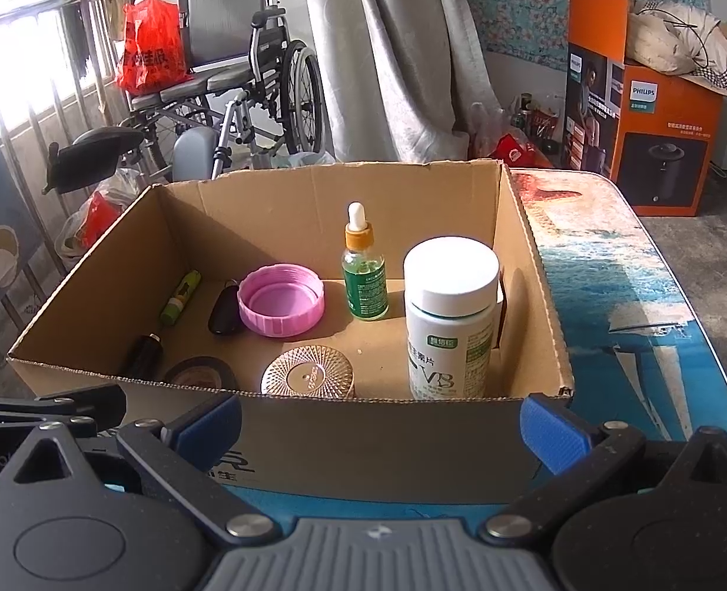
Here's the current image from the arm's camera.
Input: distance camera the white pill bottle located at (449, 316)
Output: Approximately 22.5cm.
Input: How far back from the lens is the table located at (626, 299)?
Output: Estimated at 35.2cm.
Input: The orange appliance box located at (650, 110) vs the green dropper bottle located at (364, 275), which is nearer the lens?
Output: the green dropper bottle
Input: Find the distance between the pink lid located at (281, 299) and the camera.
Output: About 38.6cm from the camera.
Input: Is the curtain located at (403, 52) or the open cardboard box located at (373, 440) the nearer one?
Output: The closer one is the open cardboard box.
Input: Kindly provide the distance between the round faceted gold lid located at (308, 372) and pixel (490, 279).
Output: The distance is about 12.4cm.
